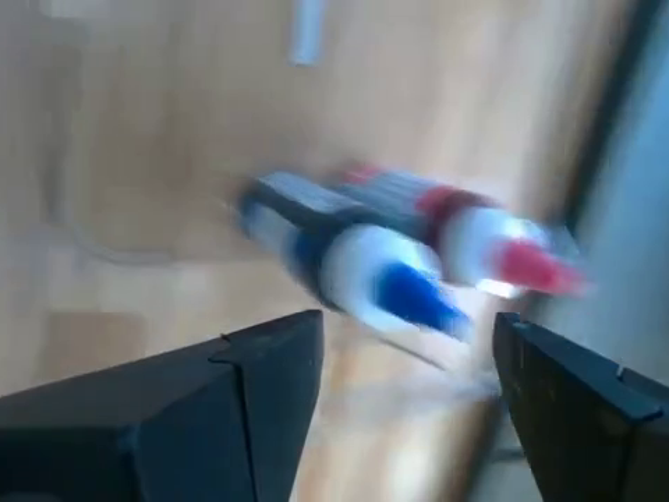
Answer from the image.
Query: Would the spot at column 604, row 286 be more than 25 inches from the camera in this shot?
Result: Nope.
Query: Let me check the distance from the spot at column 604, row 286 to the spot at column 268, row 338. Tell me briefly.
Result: Somewhere around 19.1 inches.
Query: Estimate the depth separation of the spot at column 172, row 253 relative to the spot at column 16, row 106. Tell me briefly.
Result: About 1.5 inches further away.
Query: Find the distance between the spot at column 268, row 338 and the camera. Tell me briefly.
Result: Roughly 3.4 inches.
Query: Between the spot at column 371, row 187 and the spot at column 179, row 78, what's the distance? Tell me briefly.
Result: Roughly 3.6 inches.
